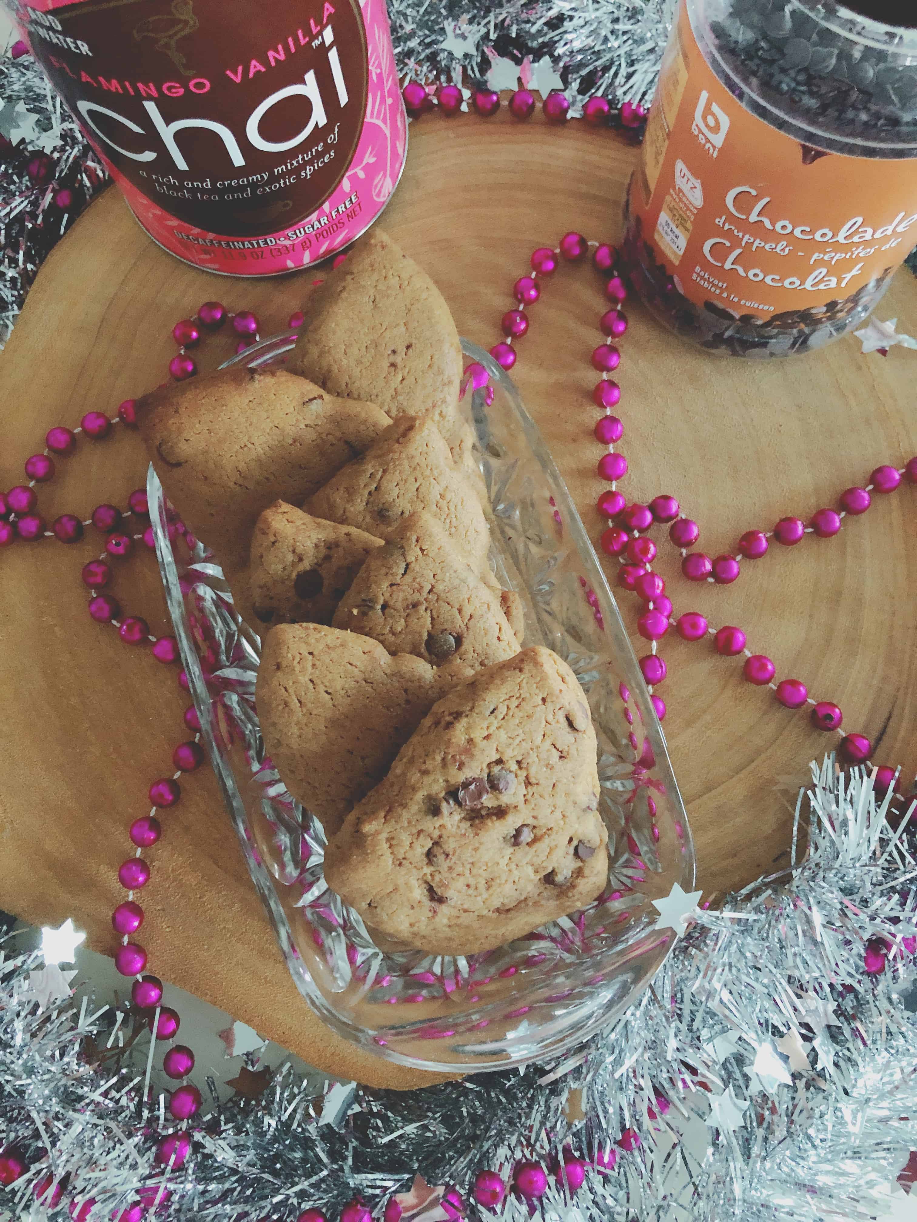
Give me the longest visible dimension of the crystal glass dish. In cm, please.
About 20.6 cm, I think.
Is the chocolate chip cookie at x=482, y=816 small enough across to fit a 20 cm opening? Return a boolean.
True
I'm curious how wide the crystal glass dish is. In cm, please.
11.9 cm
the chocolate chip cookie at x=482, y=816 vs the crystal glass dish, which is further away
The crystal glass dish, by depth.
